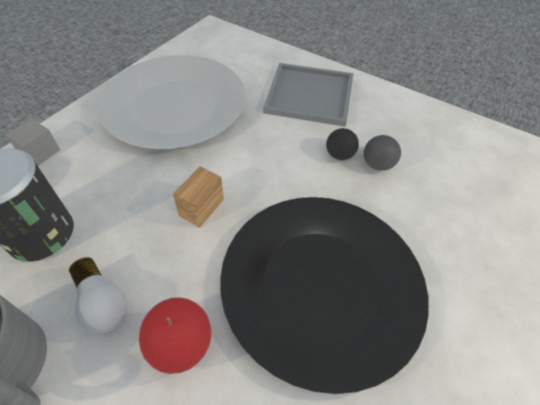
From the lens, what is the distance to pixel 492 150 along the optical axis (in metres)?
0.536

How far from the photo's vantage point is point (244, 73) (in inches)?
24.73

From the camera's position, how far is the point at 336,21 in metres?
2.116

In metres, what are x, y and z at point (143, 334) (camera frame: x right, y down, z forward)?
(-0.107, 0.112, 0.324)

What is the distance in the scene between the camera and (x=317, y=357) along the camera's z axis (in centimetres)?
35.8

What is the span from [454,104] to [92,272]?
174.0 centimetres

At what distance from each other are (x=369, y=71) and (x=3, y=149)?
68.98 inches

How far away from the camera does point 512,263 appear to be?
0.433 metres

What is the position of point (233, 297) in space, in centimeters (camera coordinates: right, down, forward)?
(-3.7, 9.5, 38.4)

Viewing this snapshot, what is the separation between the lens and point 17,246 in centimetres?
38.1

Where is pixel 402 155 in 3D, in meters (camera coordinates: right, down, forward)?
(0.181, -0.065, 0.525)

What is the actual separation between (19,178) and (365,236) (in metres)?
0.357

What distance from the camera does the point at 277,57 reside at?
25.94 inches

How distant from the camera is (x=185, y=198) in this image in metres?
0.414

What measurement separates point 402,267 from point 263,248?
14.8cm

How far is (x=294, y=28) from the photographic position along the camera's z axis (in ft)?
6.748

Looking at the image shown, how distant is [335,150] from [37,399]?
0.398 metres

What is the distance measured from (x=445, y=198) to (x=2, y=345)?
482 millimetres
